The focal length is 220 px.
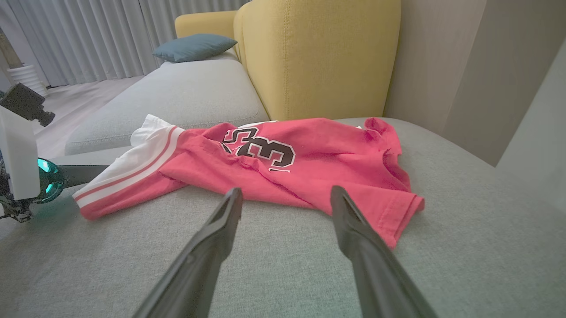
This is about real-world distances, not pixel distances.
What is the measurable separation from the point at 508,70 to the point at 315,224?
0.544 metres

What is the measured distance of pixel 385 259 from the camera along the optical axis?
0.225 feet

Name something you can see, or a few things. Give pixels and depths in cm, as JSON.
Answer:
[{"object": "blue pillow", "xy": [194, 46], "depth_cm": 144.4}, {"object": "yellow backrest", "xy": [319, 57], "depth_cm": 49.0}, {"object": "garment", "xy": [300, 163], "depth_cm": 29.4}]

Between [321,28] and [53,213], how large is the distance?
0.546 metres

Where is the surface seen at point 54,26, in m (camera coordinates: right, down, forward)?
(-2.960, -1.954, 2.610)

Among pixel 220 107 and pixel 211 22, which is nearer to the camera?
pixel 220 107

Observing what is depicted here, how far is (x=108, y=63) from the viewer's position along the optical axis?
2980mm

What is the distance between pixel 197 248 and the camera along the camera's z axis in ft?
0.240

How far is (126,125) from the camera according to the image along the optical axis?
563 millimetres

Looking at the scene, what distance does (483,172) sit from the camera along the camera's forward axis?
0.957ft

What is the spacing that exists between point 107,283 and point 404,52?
68.9 centimetres

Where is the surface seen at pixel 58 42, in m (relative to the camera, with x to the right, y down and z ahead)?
(-2.991, -1.794, 2.708)

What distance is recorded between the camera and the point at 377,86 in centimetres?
56.2

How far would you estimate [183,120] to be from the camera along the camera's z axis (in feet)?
1.902

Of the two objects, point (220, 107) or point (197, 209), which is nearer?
point (197, 209)

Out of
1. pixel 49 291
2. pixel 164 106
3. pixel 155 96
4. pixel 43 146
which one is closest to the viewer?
pixel 49 291

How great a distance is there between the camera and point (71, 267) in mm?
185

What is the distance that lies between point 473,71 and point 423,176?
0.994ft
